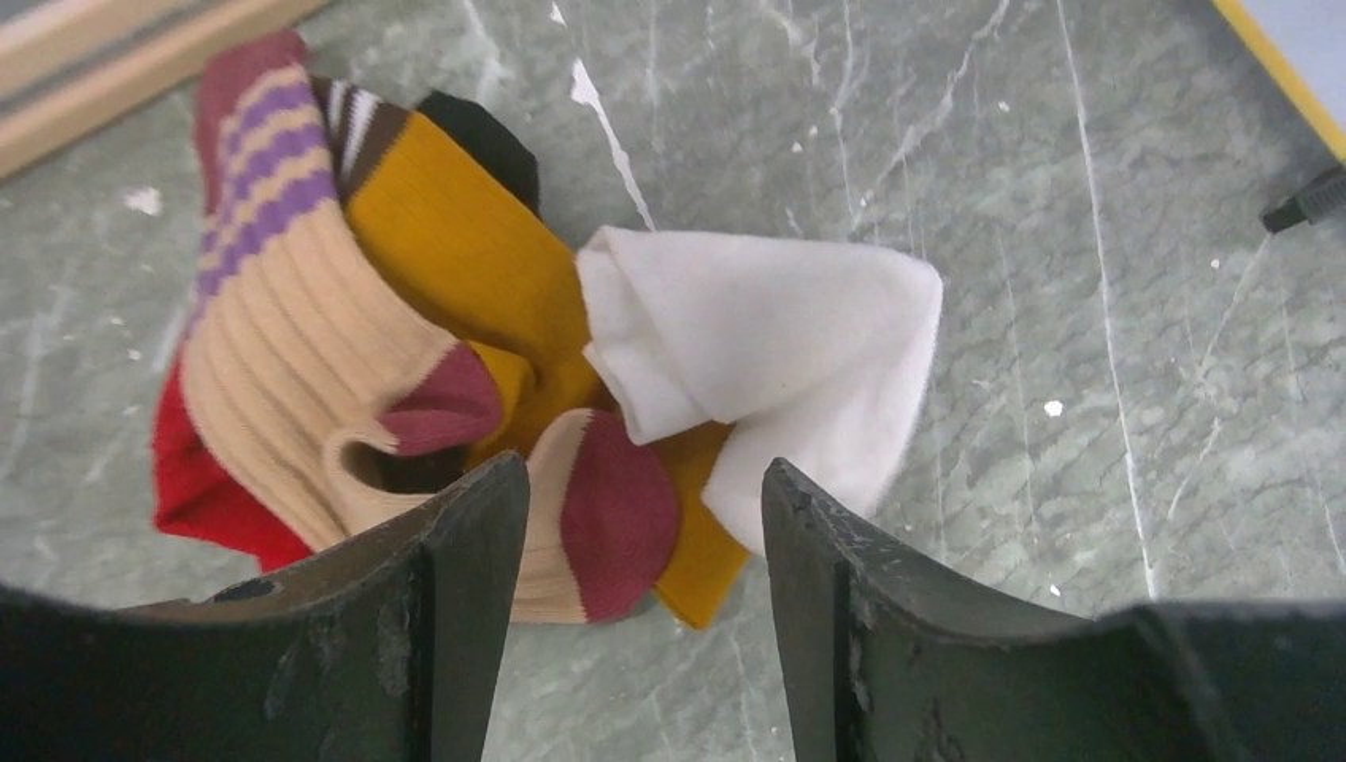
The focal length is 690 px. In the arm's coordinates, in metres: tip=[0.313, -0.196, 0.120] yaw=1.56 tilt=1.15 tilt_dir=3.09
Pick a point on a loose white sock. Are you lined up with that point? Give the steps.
Loose white sock: pixel (778, 340)
Going straight down, the gripper lands at: (632, 499)
Offset right in the image ≈ 0.043 m
Offset up in the image ≈ 0.046 m
Image right, in the arm's axes = (cos(yaw), sin(yaw)) = (cos(1.56), sin(1.56)) = (0.011, 1.000)
Image up, in the arm's axes = (-sin(yaw), cos(yaw)) = (-1.000, 0.011)
Move = offset right × image right + offset up × image up = 0.043 × (0.011, 1.000) + 0.046 × (-1.000, 0.011) = (-0.046, 0.044) m
Target = tip + move = (0.313, -0.196) + (-0.046, 0.044) = (0.267, -0.152) m
Length of the move = √((-0.046)² + 0.044²) = 0.064 m
Lined up (within 0.02 m)? 0.064 ≥ 0.02, so no
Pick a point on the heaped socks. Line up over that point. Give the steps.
Heaped socks: pixel (478, 304)
Going straight down, the gripper lands at: (632, 499)
Offset right in the image ≈ -0.052 m
Offset up in the image ≈ 0.059 m
Image right, in the arm's axes = (cos(yaw), sin(yaw)) = (cos(1.56), sin(1.56)) = (0.011, 1.000)
Image up, in the arm's axes = (-sin(yaw), cos(yaw)) = (-1.000, 0.011)
Move = offset right × image right + offset up × image up = -0.052 × (0.011, 1.000) + 0.059 × (-1.000, 0.011) = (-0.060, -0.051) m
Target = tip + move = (0.313, -0.196) + (-0.060, -0.051) = (0.253, -0.247) m
Length of the move = √((-0.060)² + (-0.051)²) = 0.079 m
Lined up before moving (within 0.02 m)? 0.079 ≥ 0.02, so no
